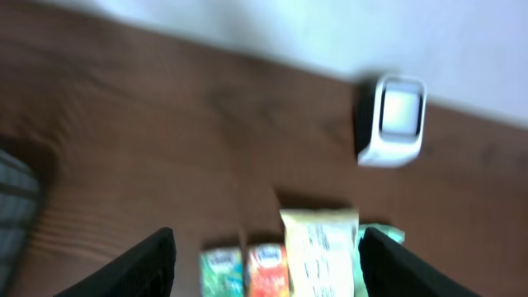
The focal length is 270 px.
Check whether the width of the white barcode scanner is under 2.9 in.
Options: No | Yes
No
Is it the white barcode scanner or the yellow snack bag at <322, 230> that's closer to the camera?
Options: the white barcode scanner | the yellow snack bag
the yellow snack bag
